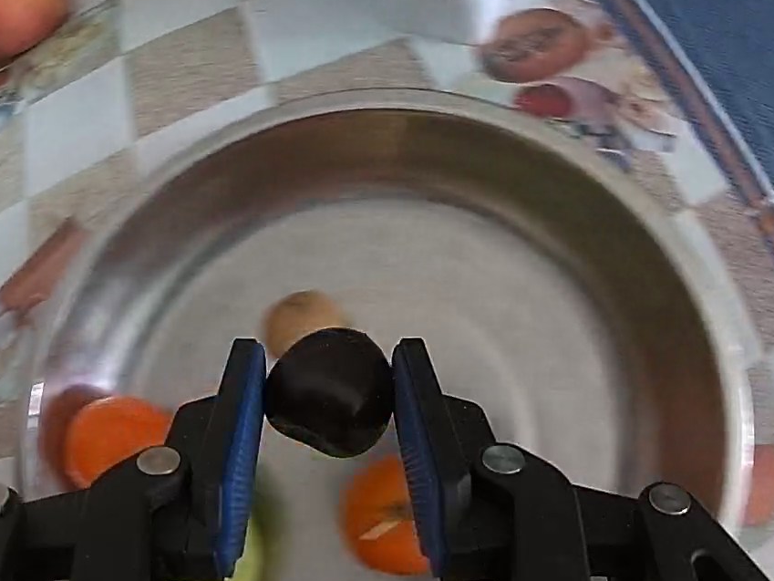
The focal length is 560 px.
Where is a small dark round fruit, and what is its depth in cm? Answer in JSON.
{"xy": [330, 390], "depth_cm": 11.3}
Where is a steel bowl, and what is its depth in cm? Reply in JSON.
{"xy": [553, 170], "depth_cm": 16.4}
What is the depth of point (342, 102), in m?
0.188
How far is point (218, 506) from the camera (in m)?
0.072
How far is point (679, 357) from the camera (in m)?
0.136
